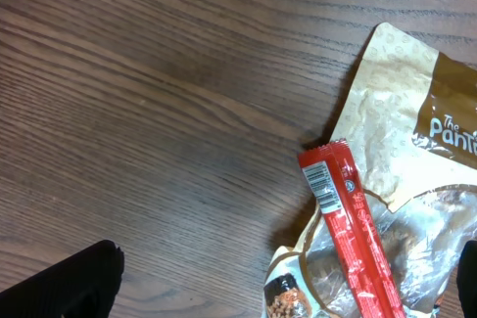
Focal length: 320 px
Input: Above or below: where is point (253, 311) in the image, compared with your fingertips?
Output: Below.
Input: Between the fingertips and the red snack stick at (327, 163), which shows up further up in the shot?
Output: The red snack stick at (327, 163).
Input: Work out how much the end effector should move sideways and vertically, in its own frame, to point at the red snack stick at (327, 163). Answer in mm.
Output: 28 mm to the right, 26 mm down.
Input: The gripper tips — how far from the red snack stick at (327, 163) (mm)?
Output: 112 mm.
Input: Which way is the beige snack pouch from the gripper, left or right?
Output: Right.
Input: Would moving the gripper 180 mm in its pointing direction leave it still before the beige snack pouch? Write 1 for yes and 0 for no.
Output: 0
